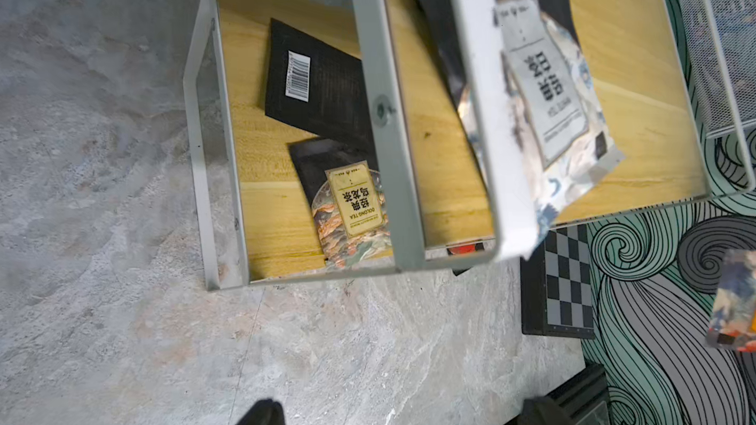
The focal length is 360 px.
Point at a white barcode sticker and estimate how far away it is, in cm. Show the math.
Pixel: (298, 76)
Edges: (296, 98), (300, 54)
Span in the image = √((300 - 296)² + (98 - 54)²) = 44 px
Physical span ≈ 3.4 cm
Distance = focal length · physical span / span in the image = 360 · 3.4 / 44 = 27.8 cm
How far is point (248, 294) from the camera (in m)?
0.372
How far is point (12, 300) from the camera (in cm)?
27.1
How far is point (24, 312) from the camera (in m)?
0.274
